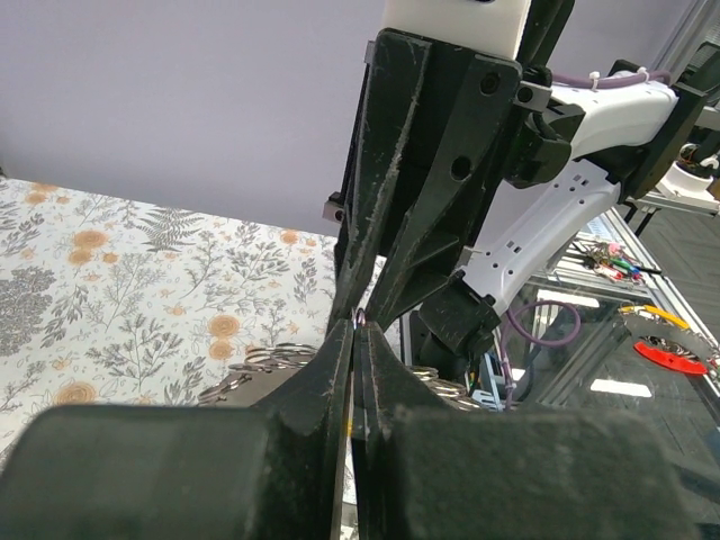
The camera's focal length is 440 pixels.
range to pixel (206, 275): 64.6cm
pixel (449, 429) depth (from camera): 3.3cm
closer: pixel (573, 60) or pixel (483, 43): Pixel (483, 43)
estimated depth of pixel (78, 64): 65.4cm
pixel (681, 440) distance from viewpoint: 60.0cm
pixel (543, 28) camera depth: 22.9cm
pixel (206, 275) ↔ pixel (681, 440) distance: 71.3cm
